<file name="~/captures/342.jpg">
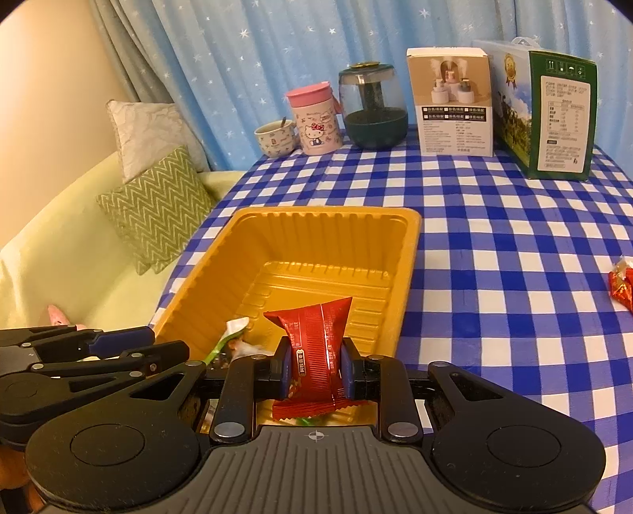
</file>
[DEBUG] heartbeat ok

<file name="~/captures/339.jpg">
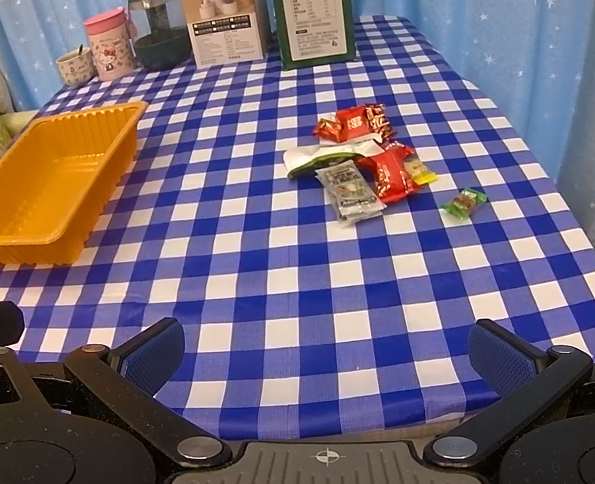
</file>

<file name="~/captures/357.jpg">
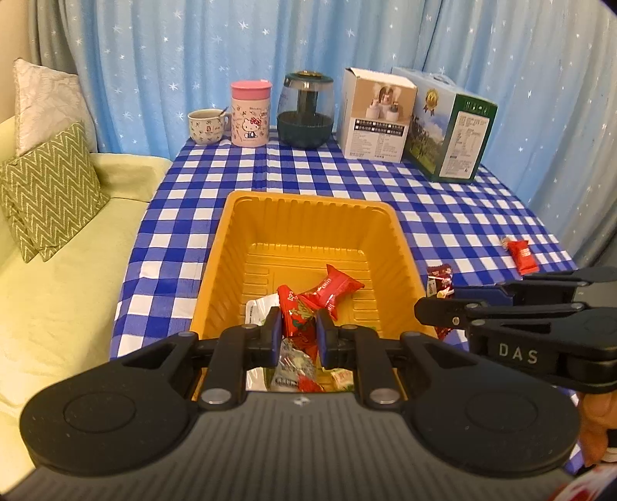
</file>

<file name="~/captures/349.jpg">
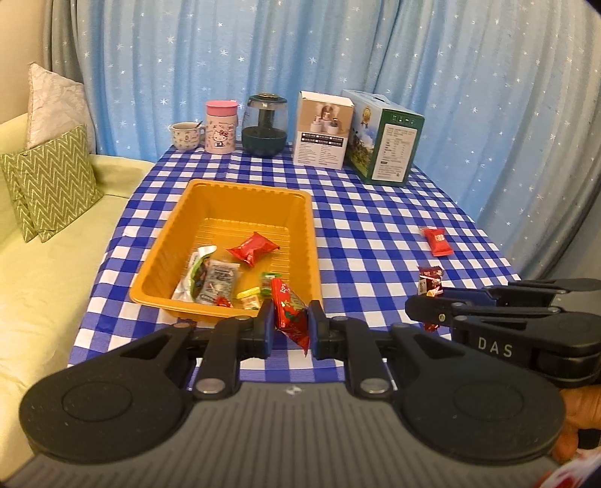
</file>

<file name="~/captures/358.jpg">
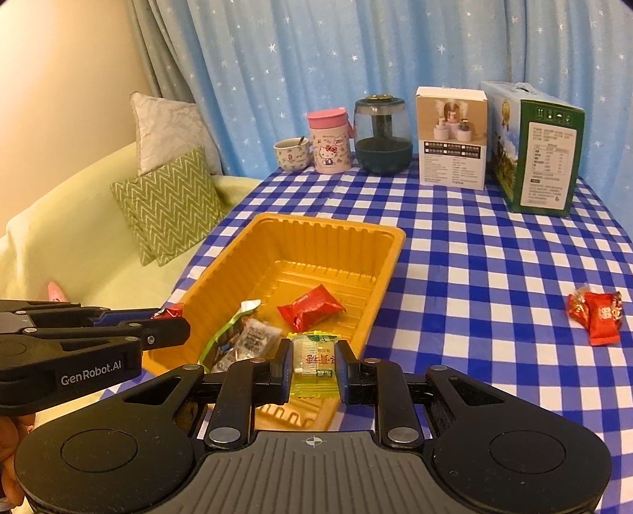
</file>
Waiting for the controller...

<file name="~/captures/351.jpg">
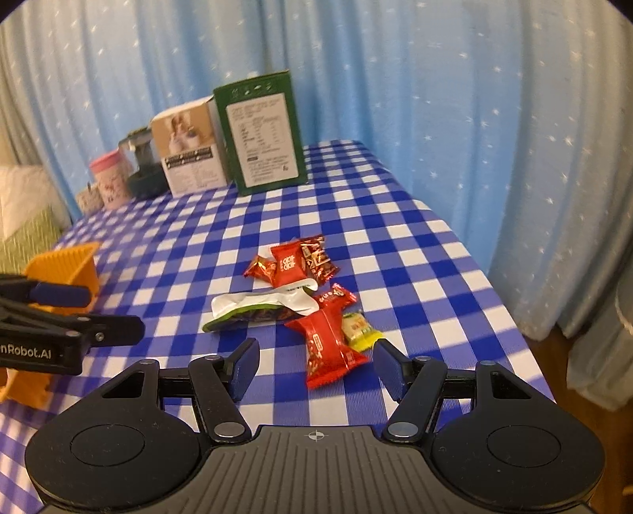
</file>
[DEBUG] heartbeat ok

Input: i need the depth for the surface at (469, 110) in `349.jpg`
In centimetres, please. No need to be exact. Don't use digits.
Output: eighty-two centimetres
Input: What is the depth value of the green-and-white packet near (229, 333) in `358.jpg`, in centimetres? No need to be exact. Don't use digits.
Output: thirty-three centimetres
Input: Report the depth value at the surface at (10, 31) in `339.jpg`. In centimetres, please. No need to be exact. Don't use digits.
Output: one hundred fifteen centimetres
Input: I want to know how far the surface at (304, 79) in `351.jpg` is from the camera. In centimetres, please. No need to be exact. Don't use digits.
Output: sixty-four centimetres
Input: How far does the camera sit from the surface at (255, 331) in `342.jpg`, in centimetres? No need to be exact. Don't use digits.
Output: thirty centimetres
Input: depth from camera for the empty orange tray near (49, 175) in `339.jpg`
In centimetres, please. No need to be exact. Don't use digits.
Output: fifty-eight centimetres
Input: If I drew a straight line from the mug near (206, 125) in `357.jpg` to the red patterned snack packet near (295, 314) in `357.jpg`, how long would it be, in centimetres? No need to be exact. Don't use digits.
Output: fifty-five centimetres
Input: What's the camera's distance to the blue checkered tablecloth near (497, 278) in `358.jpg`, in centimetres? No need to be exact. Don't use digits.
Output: thirty-five centimetres
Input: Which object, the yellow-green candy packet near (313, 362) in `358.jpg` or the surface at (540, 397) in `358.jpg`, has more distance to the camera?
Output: the surface at (540, 397) in `358.jpg`
